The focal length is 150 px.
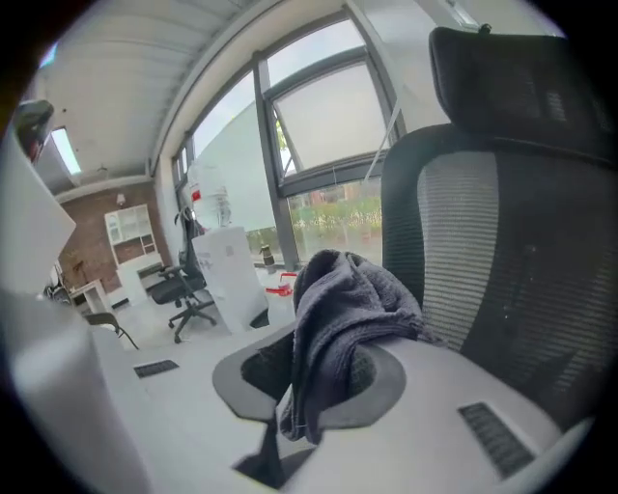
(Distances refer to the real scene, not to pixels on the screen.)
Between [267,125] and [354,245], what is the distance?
3.951 ft

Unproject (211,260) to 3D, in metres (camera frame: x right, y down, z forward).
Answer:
(-0.634, 0.073, 0.815)

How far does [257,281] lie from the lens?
3.571ft

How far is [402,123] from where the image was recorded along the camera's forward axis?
1.950 ft

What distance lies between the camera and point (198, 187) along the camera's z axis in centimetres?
75.9

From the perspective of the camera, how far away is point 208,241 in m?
0.779

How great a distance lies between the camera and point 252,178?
4.113 feet

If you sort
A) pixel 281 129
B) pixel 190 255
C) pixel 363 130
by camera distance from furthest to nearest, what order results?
pixel 190 255 > pixel 281 129 > pixel 363 130

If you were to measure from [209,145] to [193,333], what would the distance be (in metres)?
2.239

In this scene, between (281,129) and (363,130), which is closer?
(363,130)

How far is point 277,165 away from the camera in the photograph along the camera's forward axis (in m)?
1.067

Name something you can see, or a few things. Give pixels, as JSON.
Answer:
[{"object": "cloth", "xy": [348, 308]}]

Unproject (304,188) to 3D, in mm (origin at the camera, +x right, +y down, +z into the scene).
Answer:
(-61, -444, 1025)

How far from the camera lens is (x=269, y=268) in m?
1.322

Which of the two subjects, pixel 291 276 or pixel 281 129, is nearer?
pixel 291 276

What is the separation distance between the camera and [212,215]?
33.50 inches

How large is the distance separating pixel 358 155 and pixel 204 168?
1016mm

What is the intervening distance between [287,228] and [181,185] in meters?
2.633
